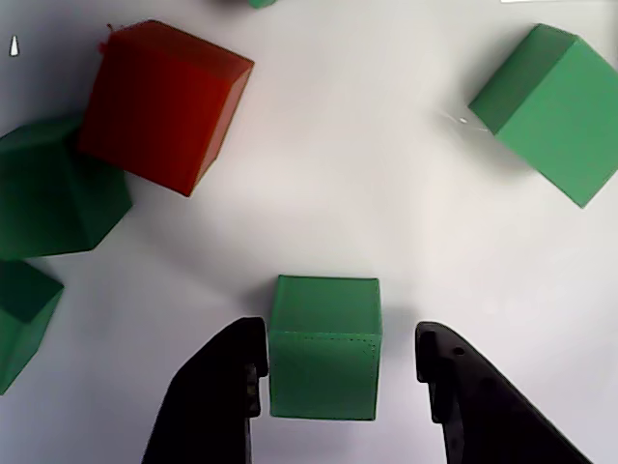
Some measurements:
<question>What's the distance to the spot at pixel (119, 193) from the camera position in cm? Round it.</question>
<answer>9</answer>
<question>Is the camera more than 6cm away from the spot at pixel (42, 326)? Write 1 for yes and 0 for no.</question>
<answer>1</answer>
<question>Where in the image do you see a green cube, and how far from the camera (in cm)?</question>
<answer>(324, 348), 10cm</answer>
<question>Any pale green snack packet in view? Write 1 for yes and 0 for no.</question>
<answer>0</answer>
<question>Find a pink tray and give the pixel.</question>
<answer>not in frame</answer>
